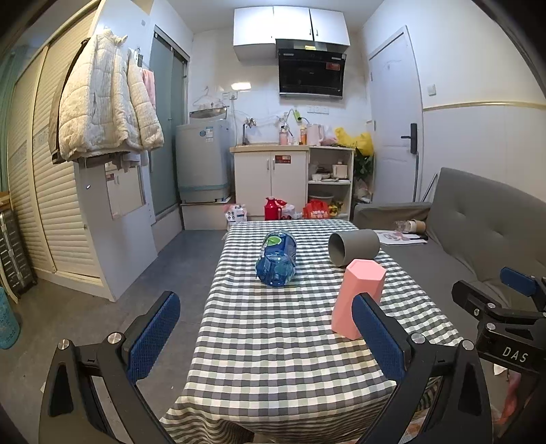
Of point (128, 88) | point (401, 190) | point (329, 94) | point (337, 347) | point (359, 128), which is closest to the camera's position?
point (337, 347)

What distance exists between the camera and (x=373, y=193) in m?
2.144

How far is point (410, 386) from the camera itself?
0.039 m

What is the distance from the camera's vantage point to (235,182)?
1996 millimetres

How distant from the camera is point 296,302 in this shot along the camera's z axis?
12.64 inches

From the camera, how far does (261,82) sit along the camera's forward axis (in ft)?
6.376

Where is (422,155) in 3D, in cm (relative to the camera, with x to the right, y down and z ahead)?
(118.2, -58.7, 116.4)

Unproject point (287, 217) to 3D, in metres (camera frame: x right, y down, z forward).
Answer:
(0.192, -0.145, 1.840)

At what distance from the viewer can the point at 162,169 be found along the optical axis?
5.480 ft

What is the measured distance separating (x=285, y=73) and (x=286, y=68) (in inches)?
2.48

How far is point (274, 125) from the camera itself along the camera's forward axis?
2.126 m

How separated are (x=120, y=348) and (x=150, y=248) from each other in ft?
5.264

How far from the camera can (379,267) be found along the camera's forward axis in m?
0.234

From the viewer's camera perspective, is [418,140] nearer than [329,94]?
Yes

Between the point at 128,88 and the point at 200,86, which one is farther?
the point at 200,86

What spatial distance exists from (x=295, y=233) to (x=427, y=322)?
418 millimetres

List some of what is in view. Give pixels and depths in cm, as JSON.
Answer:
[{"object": "grey cup", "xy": [355, 247], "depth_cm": 38.8}, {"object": "pink hexagonal cup", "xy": [351, 288], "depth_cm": 22.7}, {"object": "blue cup", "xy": [277, 263], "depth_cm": 34.4}, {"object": "table", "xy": [273, 359], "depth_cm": 22.1}]

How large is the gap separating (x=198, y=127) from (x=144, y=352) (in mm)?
2019
